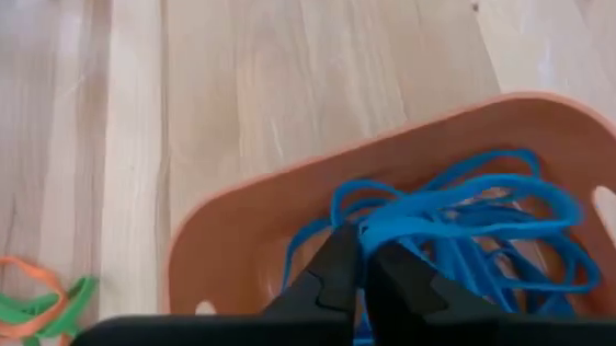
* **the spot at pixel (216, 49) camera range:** 23.1 cm
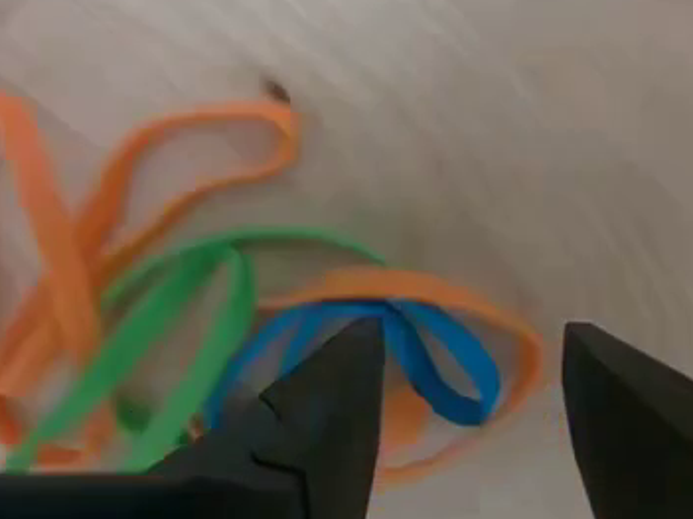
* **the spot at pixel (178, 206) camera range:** 12.6 cm
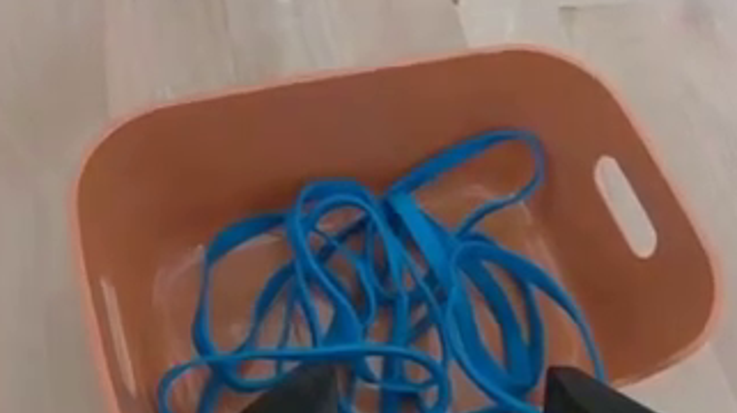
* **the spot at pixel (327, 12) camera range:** 30.5 cm
